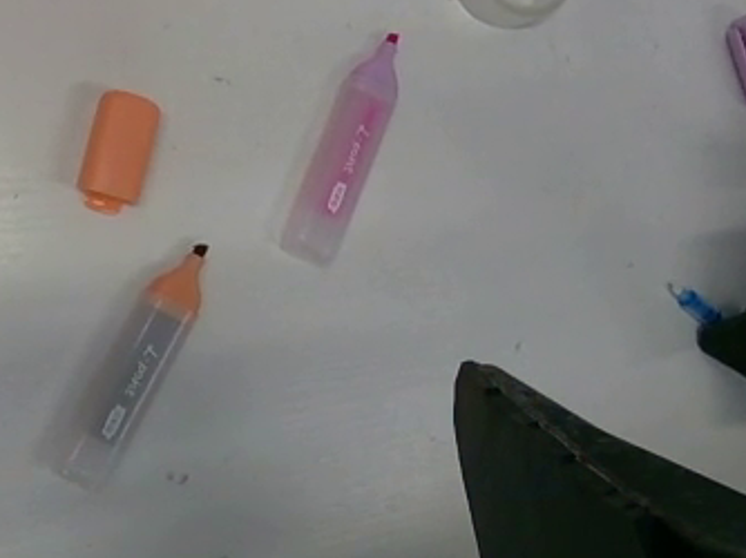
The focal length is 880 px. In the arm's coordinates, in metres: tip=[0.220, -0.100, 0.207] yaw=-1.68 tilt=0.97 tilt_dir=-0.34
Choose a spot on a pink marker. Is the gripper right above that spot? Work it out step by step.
Pink marker: at (340, 168)
Going straight down, the gripper lands at: (71, 340)
Error right in the picture ≈ 0.105 m
Error up in the picture ≈ 0.071 m
Picture right, in the arm's axes = (cos(yaw), sin(yaw)) = (cos(-1.68), sin(-1.68)) = (-0.109, -0.994)
Picture up, in the arm's axes = (-sin(yaw), cos(yaw)) = (0.994, -0.109)
Move = error right · picture right + error up · picture up = 0.105 · (-0.109, -0.994) + 0.071 · (0.994, -0.109) = (0.059, -0.112) m
New position = tip + move = (0.220, -0.100) + (0.059, -0.112) = (0.279, -0.212) m
Distance to move = √(0.059² + (-0.112)²) = 0.127 m
Lined up (within 0.02 m)? 0.127 ≥ 0.02, so no
